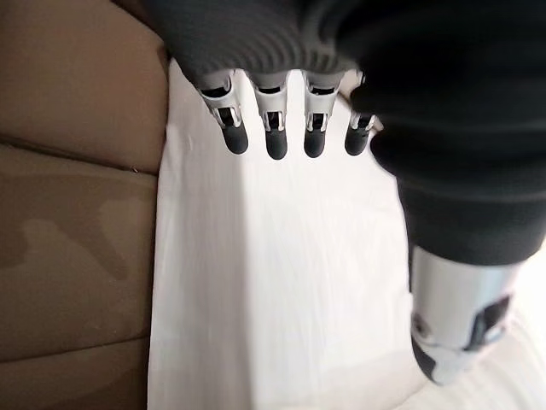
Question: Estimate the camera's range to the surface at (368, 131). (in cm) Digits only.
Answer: 16.1

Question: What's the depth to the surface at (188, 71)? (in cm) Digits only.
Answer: 9.1

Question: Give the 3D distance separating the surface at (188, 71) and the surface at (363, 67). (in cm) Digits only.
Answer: 6.0

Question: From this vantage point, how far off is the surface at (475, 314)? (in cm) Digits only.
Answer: 7.3

